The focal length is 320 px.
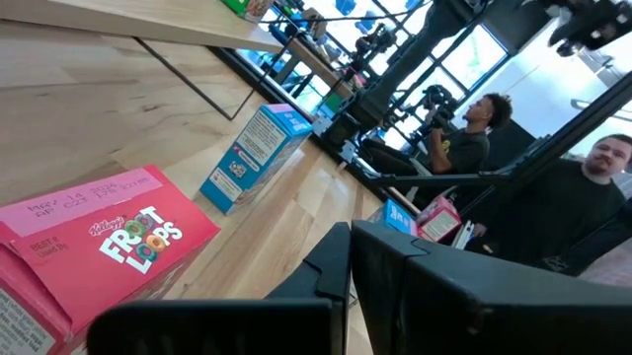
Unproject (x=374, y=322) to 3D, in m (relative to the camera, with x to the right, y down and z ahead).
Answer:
(0.013, 0.034, 0.075)

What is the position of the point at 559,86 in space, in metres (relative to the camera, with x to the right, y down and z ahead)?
(2.701, -1.061, 3.550)

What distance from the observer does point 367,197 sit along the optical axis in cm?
72.6

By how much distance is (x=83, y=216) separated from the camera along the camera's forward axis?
10.3cm

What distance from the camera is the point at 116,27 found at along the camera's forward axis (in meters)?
0.173

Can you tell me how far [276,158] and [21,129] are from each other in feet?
0.690

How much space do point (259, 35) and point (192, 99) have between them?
0.164 metres

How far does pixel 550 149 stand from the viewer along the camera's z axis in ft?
2.133

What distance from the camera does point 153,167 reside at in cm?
14.2

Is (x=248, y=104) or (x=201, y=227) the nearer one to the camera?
(x=201, y=227)

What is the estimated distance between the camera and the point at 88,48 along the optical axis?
1.325 ft

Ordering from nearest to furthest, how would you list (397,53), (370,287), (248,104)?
1. (370,287)
2. (248,104)
3. (397,53)

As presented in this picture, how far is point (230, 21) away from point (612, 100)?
0.693 m

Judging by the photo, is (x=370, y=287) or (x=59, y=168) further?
(x=59, y=168)

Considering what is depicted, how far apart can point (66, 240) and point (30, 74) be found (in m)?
0.317

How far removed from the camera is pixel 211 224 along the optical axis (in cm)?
14.2

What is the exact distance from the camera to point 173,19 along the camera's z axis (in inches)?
8.76
